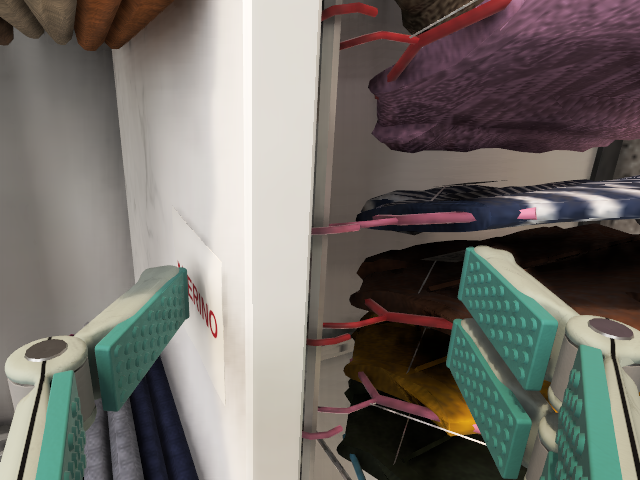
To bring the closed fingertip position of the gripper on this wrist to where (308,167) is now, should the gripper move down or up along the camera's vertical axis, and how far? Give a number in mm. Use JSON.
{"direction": "up", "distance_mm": 41}

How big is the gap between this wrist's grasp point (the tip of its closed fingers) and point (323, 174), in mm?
80

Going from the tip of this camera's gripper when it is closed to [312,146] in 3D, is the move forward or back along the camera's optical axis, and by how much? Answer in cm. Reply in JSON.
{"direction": "back", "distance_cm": 3.1}

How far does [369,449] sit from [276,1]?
0.33 metres

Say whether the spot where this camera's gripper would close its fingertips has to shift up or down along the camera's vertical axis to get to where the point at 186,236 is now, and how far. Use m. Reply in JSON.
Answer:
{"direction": "up", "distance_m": 0.025}

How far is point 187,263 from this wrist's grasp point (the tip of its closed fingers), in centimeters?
5.9

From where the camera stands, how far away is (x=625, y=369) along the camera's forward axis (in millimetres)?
77

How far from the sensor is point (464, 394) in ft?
0.41

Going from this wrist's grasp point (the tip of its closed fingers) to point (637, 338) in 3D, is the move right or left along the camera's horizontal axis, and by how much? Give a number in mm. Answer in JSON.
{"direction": "right", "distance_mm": 61}

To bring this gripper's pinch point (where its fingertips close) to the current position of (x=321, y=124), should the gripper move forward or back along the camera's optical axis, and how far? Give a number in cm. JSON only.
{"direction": "forward", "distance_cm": 5.2}

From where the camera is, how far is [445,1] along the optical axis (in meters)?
0.31

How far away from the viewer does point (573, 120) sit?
354mm

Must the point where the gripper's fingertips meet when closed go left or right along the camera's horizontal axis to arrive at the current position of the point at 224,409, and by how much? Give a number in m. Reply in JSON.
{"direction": "left", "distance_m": 0.032}

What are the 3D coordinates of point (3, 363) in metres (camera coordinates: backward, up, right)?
(-0.377, -0.113, -0.291)

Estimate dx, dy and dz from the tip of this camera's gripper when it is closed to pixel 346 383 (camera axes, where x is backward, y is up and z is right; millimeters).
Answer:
(-485, -191, 39)

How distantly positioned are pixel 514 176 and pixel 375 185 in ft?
0.92

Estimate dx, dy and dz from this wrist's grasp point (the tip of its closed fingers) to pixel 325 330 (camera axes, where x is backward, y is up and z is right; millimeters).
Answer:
(-432, -100, 7)

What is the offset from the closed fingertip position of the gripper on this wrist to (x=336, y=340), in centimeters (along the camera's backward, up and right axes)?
(-8.0, -2.7, 0.8)

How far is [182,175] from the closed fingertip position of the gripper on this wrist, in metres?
0.07

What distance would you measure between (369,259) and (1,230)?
1.055ft
